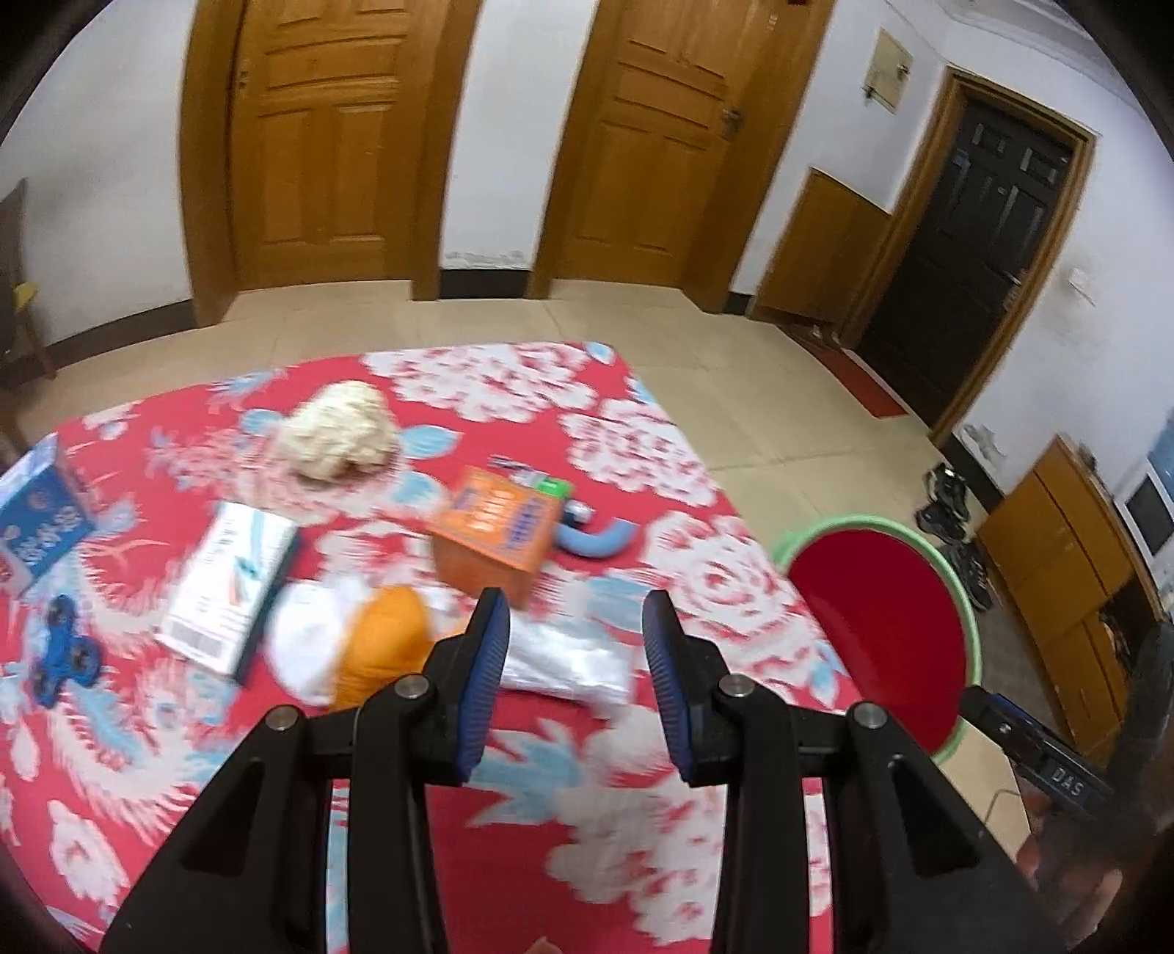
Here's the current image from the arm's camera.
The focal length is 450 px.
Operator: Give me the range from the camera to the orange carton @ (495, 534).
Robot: 19.1 centimetres.
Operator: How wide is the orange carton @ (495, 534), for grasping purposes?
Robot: 5.1 centimetres.
